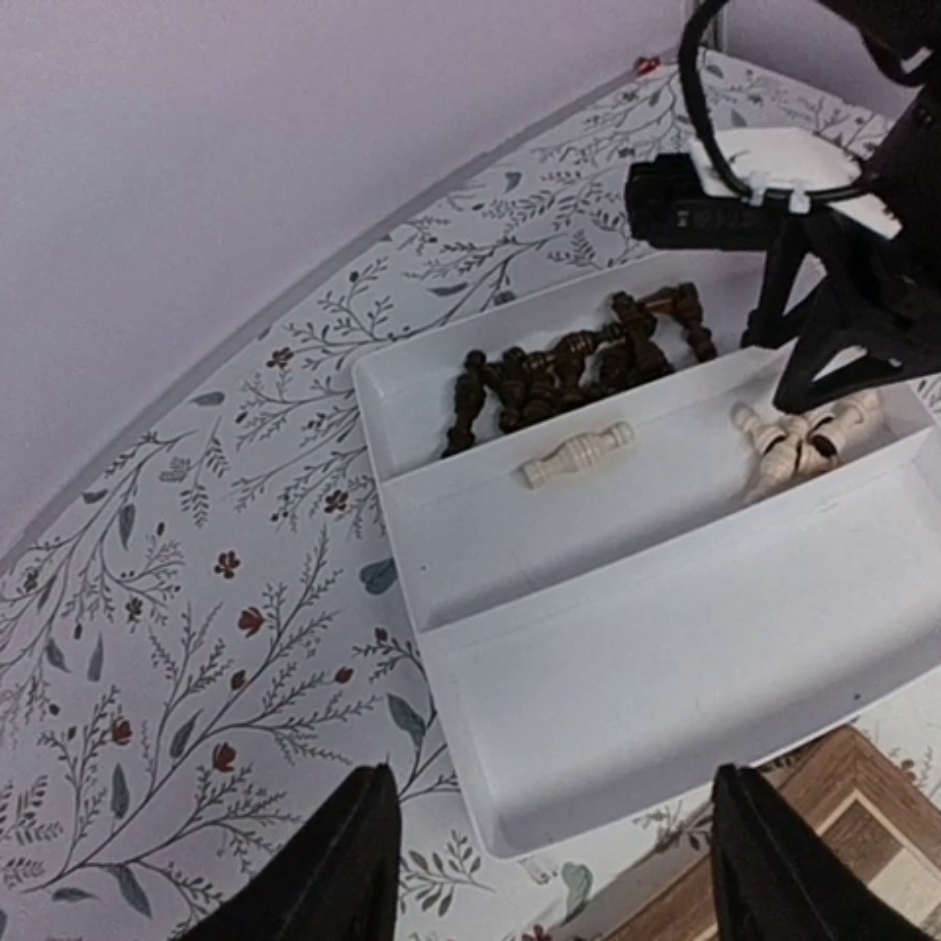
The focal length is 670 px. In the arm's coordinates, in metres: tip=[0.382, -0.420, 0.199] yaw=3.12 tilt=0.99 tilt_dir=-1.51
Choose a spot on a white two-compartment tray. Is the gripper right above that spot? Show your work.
White two-compartment tray: at (630, 632)
Where the gripper would land: (607, 816)
Gap right in the picture ≈ 0.011 m
Gap up in the picture ≈ 0.083 m
Picture right, in the arm's axes = (cos(yaw), sin(yaw)) = (cos(3.12), sin(3.12)) = (-1.000, 0.022)
Picture up, in the arm's axes = (-sin(yaw), cos(yaw)) = (-0.022, -1.000)
Move = gap right × picture right + gap up × picture up = 0.011 × (-1.000, 0.022) + 0.083 × (-0.022, -1.000) = (-0.013, -0.083) m
New position = tip + move = (0.382, -0.420) + (-0.013, -0.083) = (0.369, -0.503) m
Distance to move = √((-0.013)² + (-0.083)²) = 0.084 m
Lined up (within 0.02 m)? 0.084 ≥ 0.02, so no
